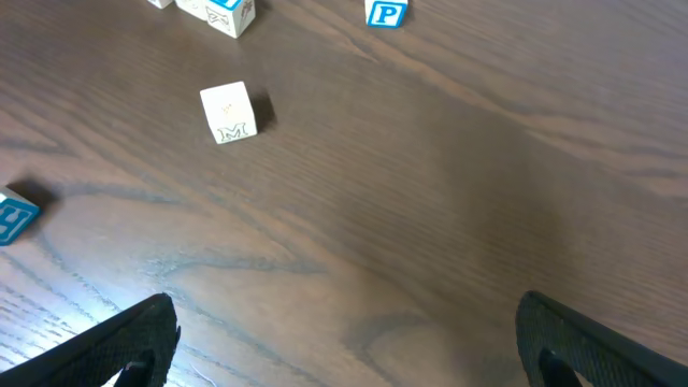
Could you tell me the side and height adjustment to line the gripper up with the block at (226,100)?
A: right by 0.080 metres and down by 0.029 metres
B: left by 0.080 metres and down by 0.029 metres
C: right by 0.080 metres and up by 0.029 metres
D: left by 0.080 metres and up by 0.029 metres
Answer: D
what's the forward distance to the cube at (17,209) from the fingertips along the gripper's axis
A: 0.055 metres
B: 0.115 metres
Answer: B
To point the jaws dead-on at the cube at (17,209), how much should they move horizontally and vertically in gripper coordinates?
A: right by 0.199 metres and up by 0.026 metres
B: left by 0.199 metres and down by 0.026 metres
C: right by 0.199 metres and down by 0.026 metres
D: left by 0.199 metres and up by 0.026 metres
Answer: B
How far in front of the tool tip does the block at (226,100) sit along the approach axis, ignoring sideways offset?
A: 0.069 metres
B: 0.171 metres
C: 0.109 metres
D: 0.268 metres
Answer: B
